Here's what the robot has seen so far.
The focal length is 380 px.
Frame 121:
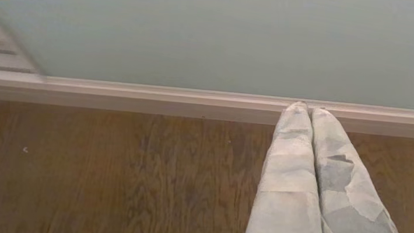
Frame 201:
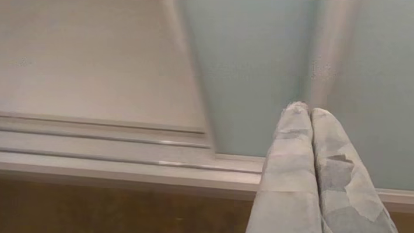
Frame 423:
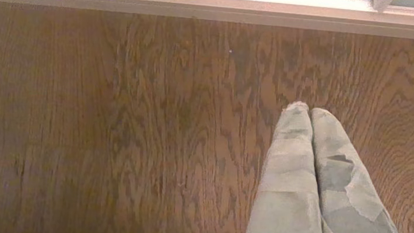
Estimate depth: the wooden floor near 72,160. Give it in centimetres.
About 60.4 cm

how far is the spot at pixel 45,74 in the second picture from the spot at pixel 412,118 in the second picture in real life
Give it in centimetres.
About 66.6 cm

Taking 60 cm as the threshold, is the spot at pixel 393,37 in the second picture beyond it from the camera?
Nope

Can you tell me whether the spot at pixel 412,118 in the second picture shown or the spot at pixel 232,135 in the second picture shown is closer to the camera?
The spot at pixel 412,118 in the second picture shown

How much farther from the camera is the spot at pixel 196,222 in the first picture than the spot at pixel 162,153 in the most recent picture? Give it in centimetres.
9.3 cm

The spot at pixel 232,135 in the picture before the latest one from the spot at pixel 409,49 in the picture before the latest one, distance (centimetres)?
About 32.1 cm

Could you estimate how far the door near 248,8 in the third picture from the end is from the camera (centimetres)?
About 55.0 cm

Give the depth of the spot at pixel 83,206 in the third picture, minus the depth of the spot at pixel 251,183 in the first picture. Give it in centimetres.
-9.4 cm

